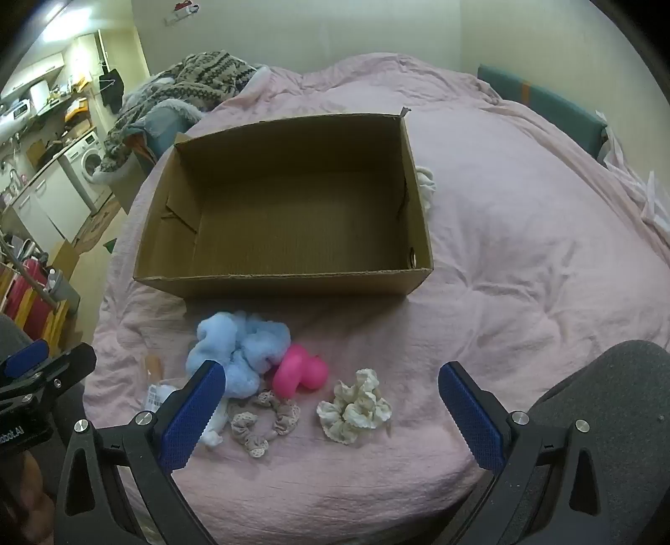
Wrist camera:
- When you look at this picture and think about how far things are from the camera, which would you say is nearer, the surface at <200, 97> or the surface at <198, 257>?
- The surface at <198, 257>
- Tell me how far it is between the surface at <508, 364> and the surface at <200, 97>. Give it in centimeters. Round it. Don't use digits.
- Ninety-four centimetres
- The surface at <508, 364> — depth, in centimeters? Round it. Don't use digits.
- Twenty centimetres
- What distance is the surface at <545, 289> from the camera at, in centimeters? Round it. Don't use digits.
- Twenty-four centimetres
